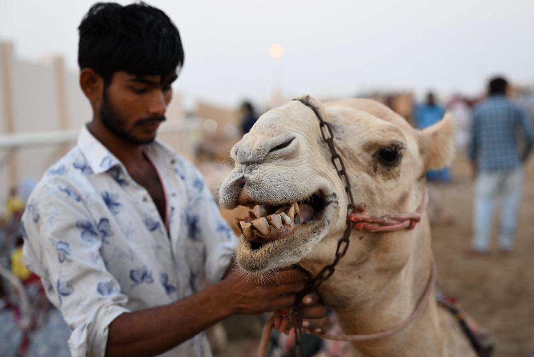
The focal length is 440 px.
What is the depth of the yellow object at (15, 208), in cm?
370.9
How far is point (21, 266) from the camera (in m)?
3.189
